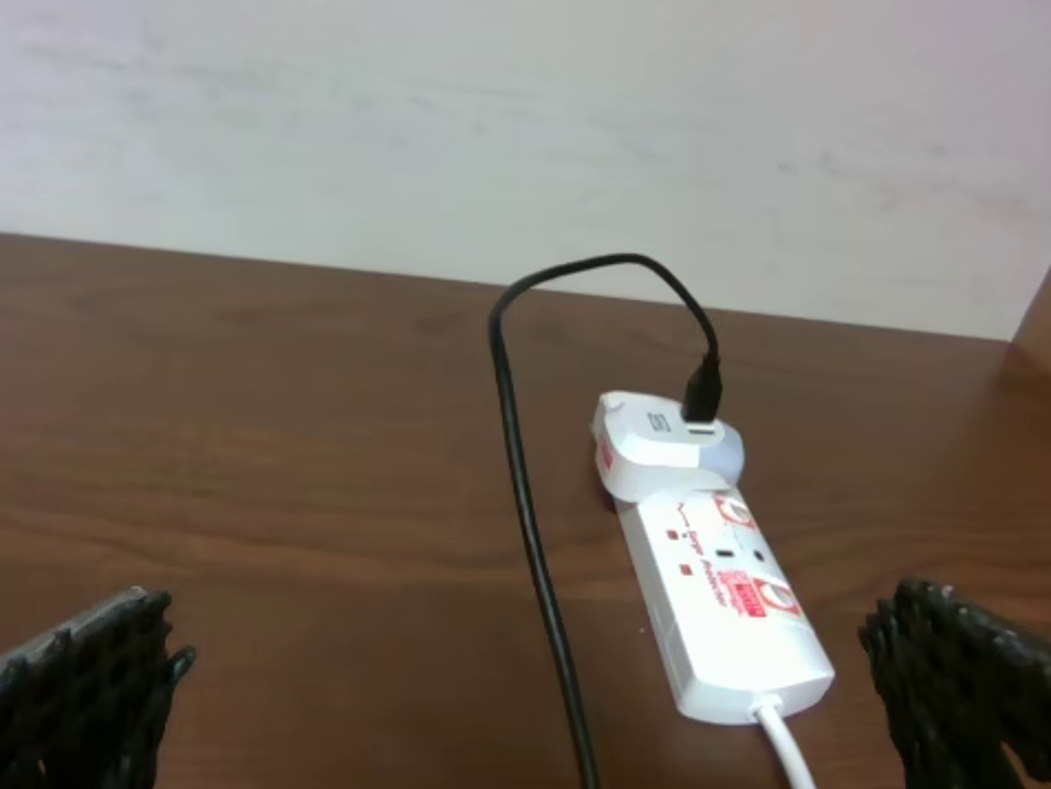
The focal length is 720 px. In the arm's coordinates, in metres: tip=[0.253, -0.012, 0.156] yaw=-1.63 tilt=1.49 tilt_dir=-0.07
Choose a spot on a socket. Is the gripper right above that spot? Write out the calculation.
Socket: pixel (710, 587)
Where the gripper would land: below the image
Gap right in the image: about 0.102 m
Gap up in the image: about 0.157 m
Image right, in the arm's axes = (cos(yaw), sin(yaw)) = (cos(-1.63), sin(-1.63)) = (-0.059, -0.998)
Image up, in the arm's axes = (-sin(yaw), cos(yaw)) = (0.998, -0.059)
Move = gap right * image right + gap up * image up = 0.102 * (-0.059, -0.998) + 0.157 * (0.998, -0.059) = (0.151, -0.111) m
New position = tip + move = (0.253, -0.012) + (0.151, -0.111) = (0.404, -0.123) m
Distance to move = sqrt(0.151^2 + (-0.111)^2) = 0.187 m
Lined up (within 0.02 m)? 0.187 >= 0.02, so no
